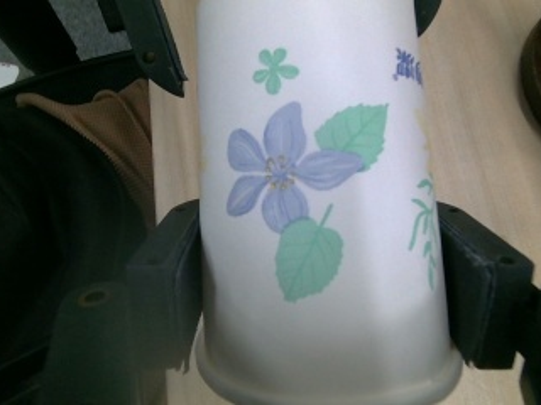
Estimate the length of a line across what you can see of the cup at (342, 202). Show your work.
Physical size ≈ 4.2 cm
Opposite edges: (200, 202), (435, 202)
Size in the image = 435 - 200 = 235 px
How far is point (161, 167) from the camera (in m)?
0.18
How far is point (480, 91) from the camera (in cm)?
17.6
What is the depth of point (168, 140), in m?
0.18
